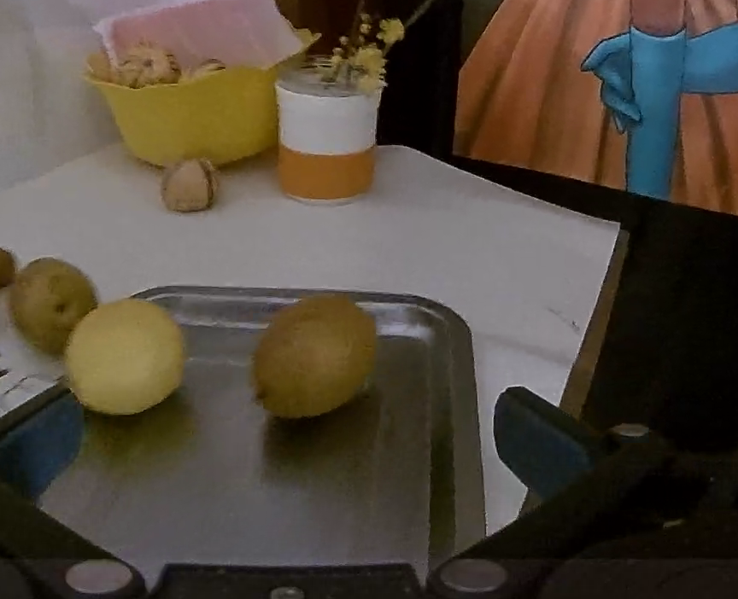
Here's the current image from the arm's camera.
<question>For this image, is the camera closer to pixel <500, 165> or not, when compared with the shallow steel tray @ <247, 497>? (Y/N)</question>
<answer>N</answer>
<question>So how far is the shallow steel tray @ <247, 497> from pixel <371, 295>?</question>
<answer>146mm</answer>
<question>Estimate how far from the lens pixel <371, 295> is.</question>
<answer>365mm</answer>
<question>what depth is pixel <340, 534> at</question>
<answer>245mm</answer>
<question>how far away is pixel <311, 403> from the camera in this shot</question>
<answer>276mm</answer>
